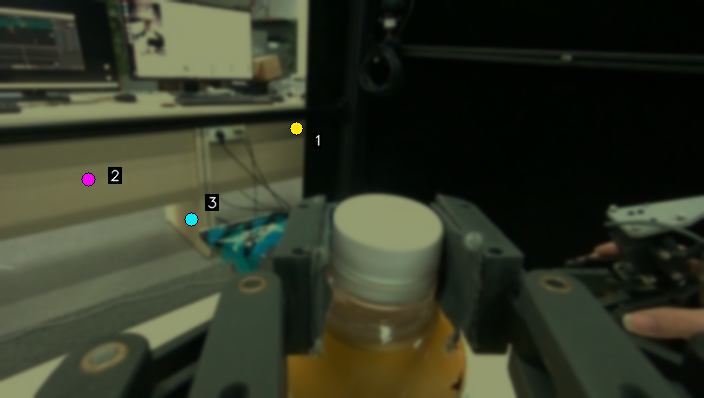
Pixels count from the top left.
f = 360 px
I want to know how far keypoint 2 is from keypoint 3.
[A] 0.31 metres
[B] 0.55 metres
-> [B] 0.55 metres
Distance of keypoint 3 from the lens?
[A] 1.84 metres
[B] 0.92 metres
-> [A] 1.84 metres
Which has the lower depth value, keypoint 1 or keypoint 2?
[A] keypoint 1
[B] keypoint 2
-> [B] keypoint 2
